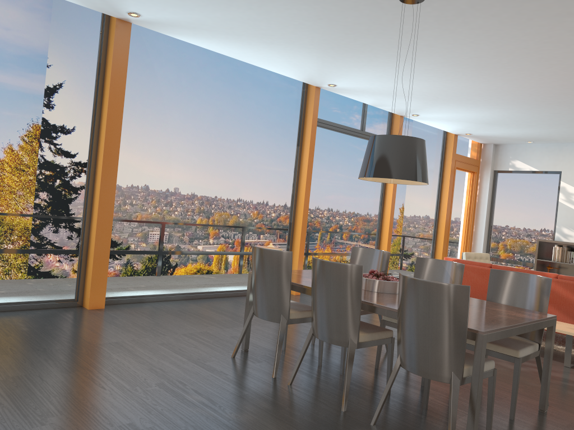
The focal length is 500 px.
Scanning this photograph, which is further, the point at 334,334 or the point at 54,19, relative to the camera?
the point at 54,19

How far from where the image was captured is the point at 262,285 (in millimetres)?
3973

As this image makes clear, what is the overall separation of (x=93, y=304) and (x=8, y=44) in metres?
2.76

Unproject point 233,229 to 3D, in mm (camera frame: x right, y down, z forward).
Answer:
(-735, 256, 6827)

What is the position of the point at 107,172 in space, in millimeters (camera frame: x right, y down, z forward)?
(-1941, -417, 5372)

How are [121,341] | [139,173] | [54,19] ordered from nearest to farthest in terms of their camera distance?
[121,341], [54,19], [139,173]

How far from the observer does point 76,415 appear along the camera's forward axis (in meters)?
2.85

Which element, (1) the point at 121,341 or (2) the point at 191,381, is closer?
(2) the point at 191,381

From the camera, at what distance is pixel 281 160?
289 inches

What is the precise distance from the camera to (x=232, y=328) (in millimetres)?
5147

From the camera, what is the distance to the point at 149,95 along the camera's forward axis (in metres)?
5.85

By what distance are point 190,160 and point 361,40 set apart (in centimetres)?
254

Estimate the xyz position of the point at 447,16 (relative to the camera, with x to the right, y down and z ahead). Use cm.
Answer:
(144, -174, 444)

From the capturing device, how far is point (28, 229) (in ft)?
16.6

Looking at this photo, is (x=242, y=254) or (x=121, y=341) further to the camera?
(x=242, y=254)

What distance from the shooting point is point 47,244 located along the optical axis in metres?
5.19

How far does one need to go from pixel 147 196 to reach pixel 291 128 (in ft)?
8.30

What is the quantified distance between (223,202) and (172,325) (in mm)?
2086

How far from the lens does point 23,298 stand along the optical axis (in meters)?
5.07

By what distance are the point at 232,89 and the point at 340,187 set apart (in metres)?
2.60

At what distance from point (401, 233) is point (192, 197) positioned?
187 inches

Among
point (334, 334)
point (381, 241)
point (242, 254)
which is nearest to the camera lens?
point (334, 334)

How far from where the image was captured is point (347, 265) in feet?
11.0
